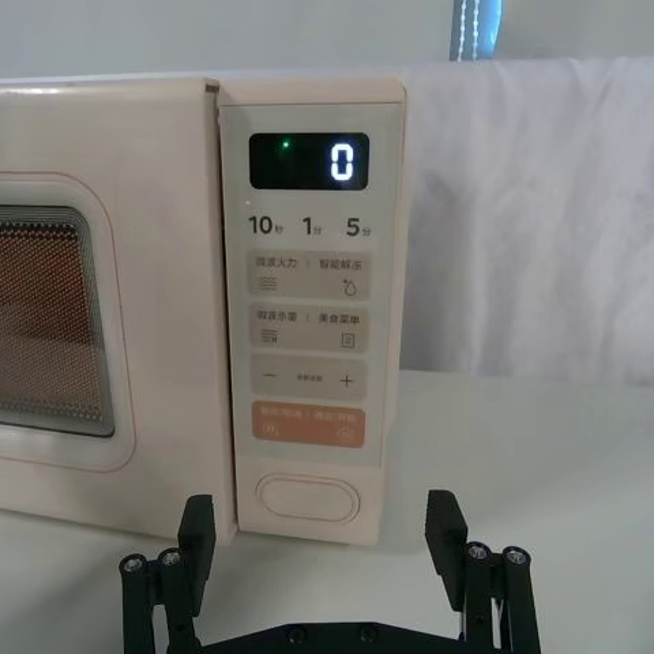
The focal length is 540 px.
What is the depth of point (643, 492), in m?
0.36
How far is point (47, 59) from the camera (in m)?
0.86
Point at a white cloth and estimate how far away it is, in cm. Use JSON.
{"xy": [570, 258], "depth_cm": 57.1}
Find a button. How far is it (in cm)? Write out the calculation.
Pixel: (290, 496)
Edges: (256, 492), (359, 503)
Span in pixels = √((359 - 256)² + (503 - 492)²) = 104 px
Physical span ≈ 5.7 cm
Distance = focal length × physical span / span in pixels = 540 × 5.7 / 104 = 29.6 cm
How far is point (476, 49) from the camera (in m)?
0.71
